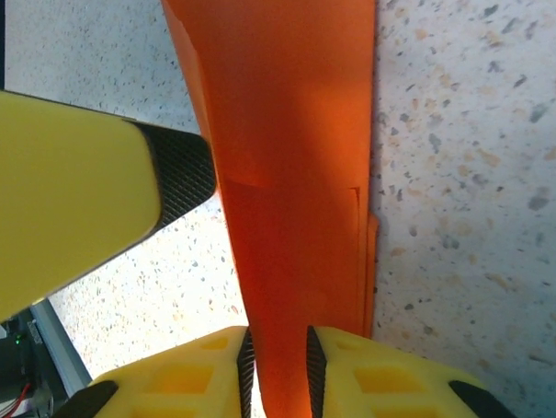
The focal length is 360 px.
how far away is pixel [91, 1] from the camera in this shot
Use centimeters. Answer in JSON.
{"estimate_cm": 23.8}
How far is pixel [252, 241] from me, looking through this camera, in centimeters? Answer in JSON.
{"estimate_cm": 11.3}
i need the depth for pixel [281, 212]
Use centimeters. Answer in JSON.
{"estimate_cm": 10.7}
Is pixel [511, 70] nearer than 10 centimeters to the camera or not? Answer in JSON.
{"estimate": true}
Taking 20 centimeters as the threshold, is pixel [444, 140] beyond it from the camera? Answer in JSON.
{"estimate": false}
